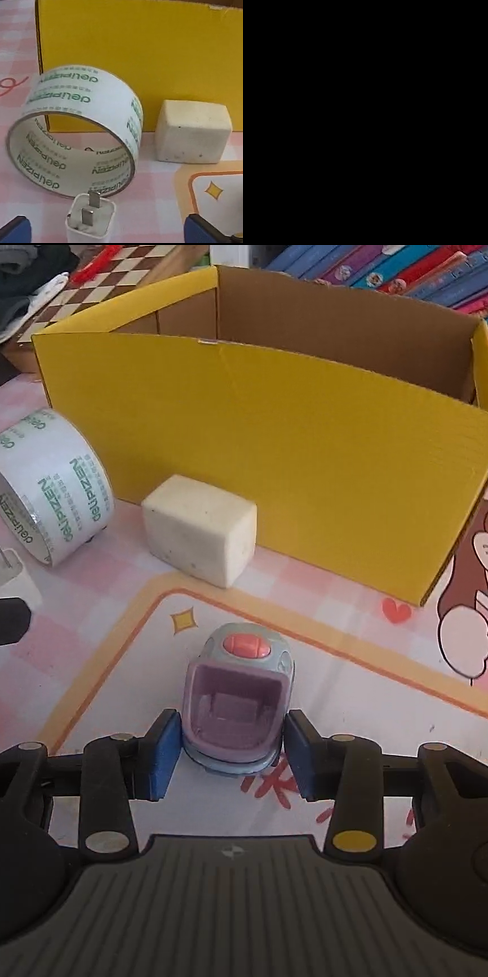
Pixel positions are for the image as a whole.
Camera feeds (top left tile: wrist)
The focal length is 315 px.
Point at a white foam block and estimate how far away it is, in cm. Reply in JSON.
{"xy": [193, 132], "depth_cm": 22.4}
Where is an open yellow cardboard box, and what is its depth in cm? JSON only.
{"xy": [184, 56], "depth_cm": 21.1}
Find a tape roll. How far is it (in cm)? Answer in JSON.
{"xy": [77, 130], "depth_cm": 26.3}
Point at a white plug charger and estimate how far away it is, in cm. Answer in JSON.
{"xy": [90, 224], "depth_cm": 17.5}
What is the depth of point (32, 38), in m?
0.372
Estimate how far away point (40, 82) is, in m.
0.188
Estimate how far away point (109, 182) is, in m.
0.216
